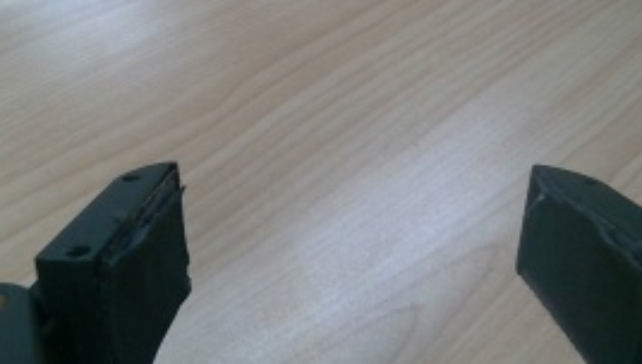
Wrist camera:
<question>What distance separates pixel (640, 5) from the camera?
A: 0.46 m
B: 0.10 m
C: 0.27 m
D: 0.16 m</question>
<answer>C</answer>
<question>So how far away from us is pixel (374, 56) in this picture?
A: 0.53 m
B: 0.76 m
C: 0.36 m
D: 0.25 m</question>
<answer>D</answer>
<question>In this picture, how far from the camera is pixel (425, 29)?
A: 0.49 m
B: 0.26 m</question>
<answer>B</answer>
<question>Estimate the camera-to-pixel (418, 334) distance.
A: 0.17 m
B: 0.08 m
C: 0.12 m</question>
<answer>A</answer>
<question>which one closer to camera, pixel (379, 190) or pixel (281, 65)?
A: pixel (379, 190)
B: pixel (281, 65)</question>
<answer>A</answer>
